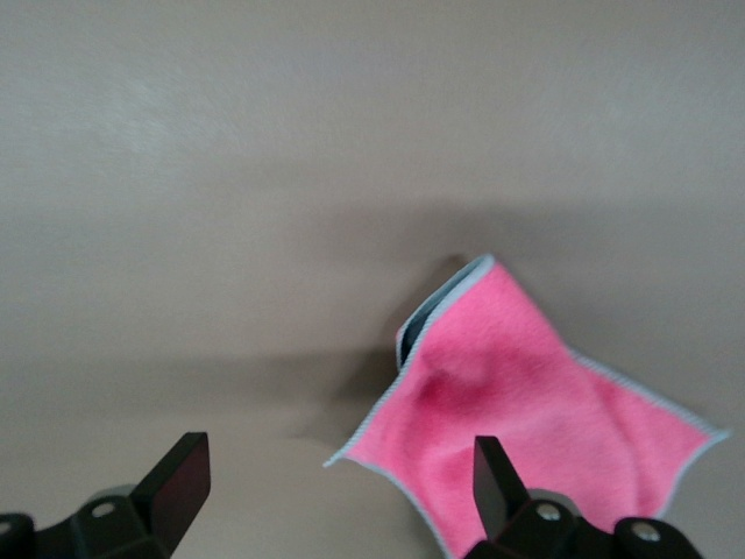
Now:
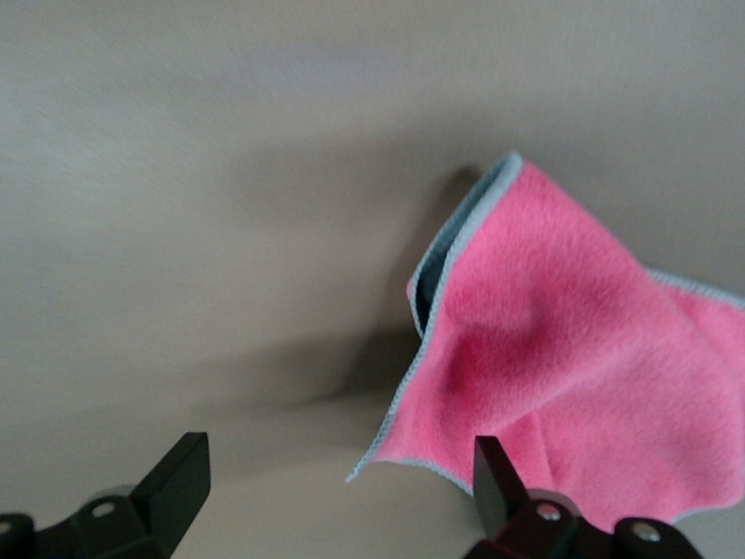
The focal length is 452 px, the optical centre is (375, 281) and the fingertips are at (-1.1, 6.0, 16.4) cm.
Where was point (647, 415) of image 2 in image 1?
[565, 470]
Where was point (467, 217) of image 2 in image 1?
[448, 292]
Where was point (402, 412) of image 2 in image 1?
[374, 424]
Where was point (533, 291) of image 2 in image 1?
[487, 355]
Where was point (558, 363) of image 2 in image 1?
[495, 412]
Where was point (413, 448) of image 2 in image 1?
[378, 456]
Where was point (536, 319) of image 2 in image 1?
[485, 376]
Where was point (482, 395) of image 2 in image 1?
[437, 425]
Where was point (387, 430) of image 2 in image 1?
[360, 435]
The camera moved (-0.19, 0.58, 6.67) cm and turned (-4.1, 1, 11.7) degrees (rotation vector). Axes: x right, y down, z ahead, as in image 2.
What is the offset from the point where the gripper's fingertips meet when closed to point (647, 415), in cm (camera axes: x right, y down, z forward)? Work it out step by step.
Match in image 1: (565, 470)
Lens distortion: small
With the camera's turn undone = (565, 470) rotated by (4.1, -1, -11.7) degrees = (581, 392)
Shift in x = 581 - 647 = -66 px
Pixels from centre = 581 - 375 = 206 px
Depth = (focal length * move right - pixels from centre * move ahead) / shift = (452 * (-0.19) - 206 * 6.67) / (-66) = (-85.88 - 1374.02) / (-66) = -1459.9 / (-66) = 22.1 cm
Right of the camera ≈ 13.5 cm
Down from the camera ≈ 6.6 cm
From the fingertips = (right, down, depth) - fingertips = (13.5, 6.6, 22.1) - (-1.1, 6.0, 16.4) = (14.6, 0.6, 5.7) cm
Between the fingers? no
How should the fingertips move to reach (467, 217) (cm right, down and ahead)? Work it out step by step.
Match in image 1: (448, 292)
Lens distortion: small
With the camera's turn undone = (448, 292) rotated by (4.1, -1, -11.7) degrees = (438, 246)
Shift in x = 438 - 467 = -29 px
Pixels from centre = 438 - 375 = 63 px
Depth = (focal length * move right - pixels from centre * move ahead) / shift = (452 * (-0.19) - 63 * 6.67) / (-29) = (-85.88 - 420.21) / (-29) = -506.09 / (-29) = 17.5 cm
Right of the camera = (x - centre x) * depth / focal length = (467 - 375) * 17.5 / 452 = 3.6 cm
Down from the camera = (y - centre y) * depth / focal length = (217 - 281) * 17.5 / 452 = -2.5 cm
From the fingertips = (right, down, depth) - fingertips = (3.6, -2.5, 17.5) - (-1.1, 6.0, 16.4) = (4.7, -8.5, 1.1) cm
Between the fingers? no
